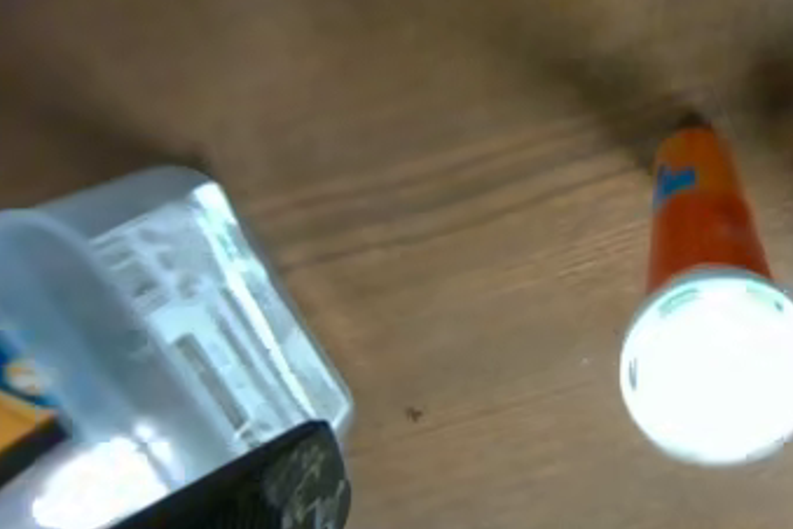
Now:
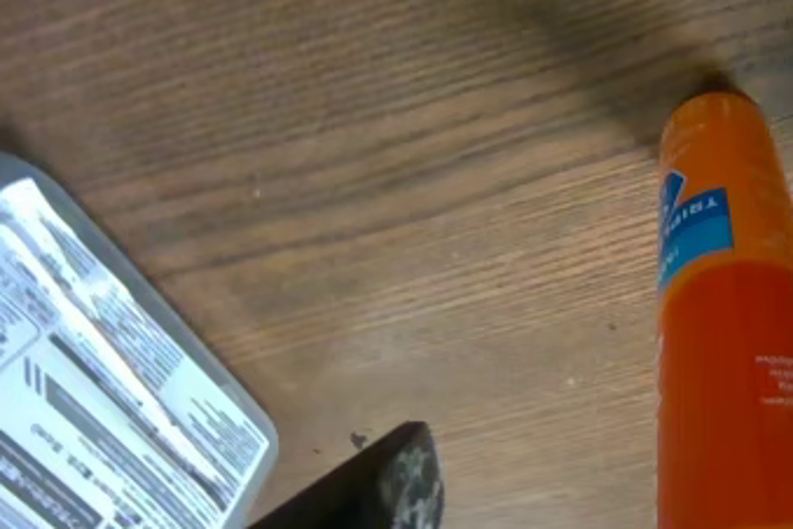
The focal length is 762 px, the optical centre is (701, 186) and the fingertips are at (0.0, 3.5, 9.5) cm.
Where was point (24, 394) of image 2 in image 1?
[207, 322]
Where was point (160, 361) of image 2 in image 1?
[283, 325]
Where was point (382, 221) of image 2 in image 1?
[449, 225]
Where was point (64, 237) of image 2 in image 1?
[231, 227]
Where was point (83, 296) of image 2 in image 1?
[240, 268]
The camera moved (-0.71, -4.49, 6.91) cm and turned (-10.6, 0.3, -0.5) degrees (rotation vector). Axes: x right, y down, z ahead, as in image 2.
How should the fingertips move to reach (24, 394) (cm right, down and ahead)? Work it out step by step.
Match in image 1: (207, 322)
Lens distortion: small
With the camera's turn undone = (207, 322) rotated by (10.6, -0.3, 0.5) degrees = (208, 176)
Disparity in y = 176 - 394 = -218 px
Pixels from centre = 176 - 186 = -10 px
Depth = (focal length * move down - pixels from centre * move ahead) / disparity = (762 * (-4.49) - (-10) * 6.91) / (-218) = (-3421.38 - (-69.1)) / (-218) = -3352.28 / (-218) = 15.4 cm
Right of the camera ~ -13.9 cm
Down from the camera ~ 4.3 cm
Offset = (right, down, depth) - fingertips = (-13.9, 4.3, 15.4) - (0.0, 3.5, 9.5) = (-13.9, 0.8, 5.9) cm
Between the fingers? no
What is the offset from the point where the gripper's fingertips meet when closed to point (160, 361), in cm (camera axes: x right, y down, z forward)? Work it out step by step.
Match in image 1: (283, 325)
Lens distortion: small
With the camera's turn undone = (283, 325) rotated by (10.6, -0.3, 0.5) degrees = (284, 179)
Disparity in y = 179 - 361 = -182 px
Pixels from centre = 179 - 186 = -7 px
Depth = (focal length * move down - pixels from centre * move ahead) / disparity = (762 * (-4.49) - (-7) * 6.91) / (-182) = (-3421.38 - (-48.37)) / (-182) = -3373.01 / (-182) = 18.5 cm
Right of the camera ~ -13.3 cm
Down from the camera ~ 4.3 cm
Offset = (right, down, depth) - fingertips = (-13.3, 4.3, 18.5) - (0.0, 3.5, 9.5) = (-13.3, 0.8, 9.0) cm
Between the fingers? no
